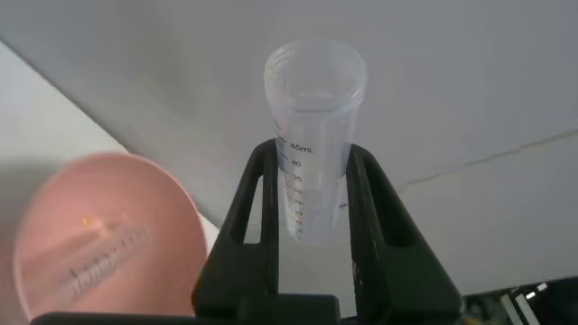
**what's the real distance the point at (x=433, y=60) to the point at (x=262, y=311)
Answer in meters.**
0.267 meters

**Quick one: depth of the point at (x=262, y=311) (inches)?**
2.5 inches

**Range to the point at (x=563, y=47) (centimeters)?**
24.7 centimeters

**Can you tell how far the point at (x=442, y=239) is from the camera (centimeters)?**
44.5 centimeters

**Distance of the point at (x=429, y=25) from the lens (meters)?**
0.238 meters

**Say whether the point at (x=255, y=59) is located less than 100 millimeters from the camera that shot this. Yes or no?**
no

